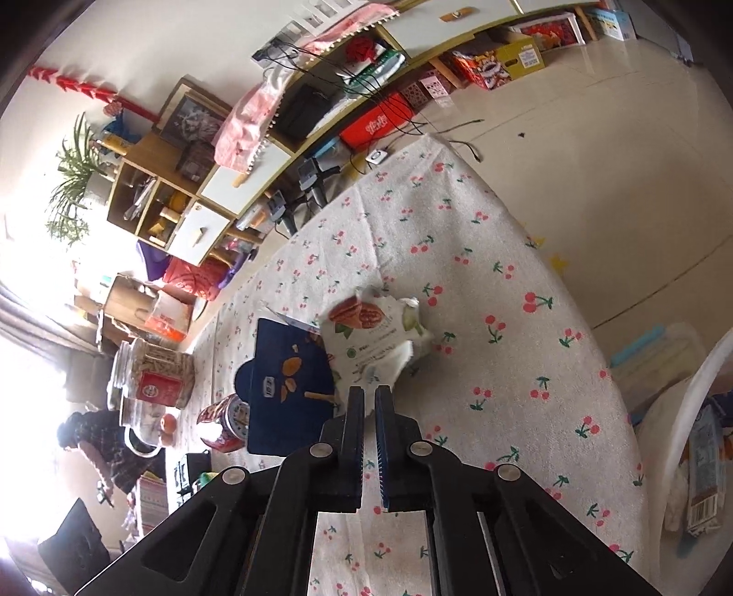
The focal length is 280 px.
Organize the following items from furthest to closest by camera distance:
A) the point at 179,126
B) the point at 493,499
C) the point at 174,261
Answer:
the point at 174,261 → the point at 179,126 → the point at 493,499

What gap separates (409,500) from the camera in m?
0.067

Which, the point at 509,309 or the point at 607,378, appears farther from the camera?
the point at 509,309

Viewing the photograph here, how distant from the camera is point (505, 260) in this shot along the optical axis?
15.6 centimetres

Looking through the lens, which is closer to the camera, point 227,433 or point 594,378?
point 594,378

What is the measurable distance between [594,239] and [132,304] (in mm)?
2464

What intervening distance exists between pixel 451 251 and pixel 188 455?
0.373 meters

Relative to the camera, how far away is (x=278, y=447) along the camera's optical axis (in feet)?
0.504

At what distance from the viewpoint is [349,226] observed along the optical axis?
25.3 cm

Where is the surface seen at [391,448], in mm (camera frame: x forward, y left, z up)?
(81, -7, -39)

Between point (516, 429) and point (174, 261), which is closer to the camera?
point (516, 429)

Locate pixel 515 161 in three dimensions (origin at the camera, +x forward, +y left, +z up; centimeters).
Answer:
(51.2, -33.9, 37.4)

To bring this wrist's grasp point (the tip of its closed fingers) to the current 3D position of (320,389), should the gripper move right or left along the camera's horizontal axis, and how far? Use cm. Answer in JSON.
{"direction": "left", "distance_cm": 3.5}

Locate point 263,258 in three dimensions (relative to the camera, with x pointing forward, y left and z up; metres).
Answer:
(1.157, 0.460, 0.279)

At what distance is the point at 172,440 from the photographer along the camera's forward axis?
1.400ft

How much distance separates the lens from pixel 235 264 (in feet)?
4.329

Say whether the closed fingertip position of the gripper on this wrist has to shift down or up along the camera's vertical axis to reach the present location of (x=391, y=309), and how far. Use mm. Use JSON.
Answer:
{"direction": "up", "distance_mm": 45}

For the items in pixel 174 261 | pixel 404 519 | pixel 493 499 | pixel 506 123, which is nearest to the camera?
pixel 493 499

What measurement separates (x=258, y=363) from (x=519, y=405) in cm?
14.7

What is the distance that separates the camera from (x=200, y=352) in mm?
416

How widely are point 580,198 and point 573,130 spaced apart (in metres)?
0.233

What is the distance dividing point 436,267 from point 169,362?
1.483 ft

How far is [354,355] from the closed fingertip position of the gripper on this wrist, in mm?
61

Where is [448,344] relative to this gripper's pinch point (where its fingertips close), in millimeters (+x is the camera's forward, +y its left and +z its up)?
(29, -45, 24)

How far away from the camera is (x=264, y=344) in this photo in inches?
6.53

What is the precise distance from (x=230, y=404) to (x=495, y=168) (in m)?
0.682

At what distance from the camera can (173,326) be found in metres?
1.598
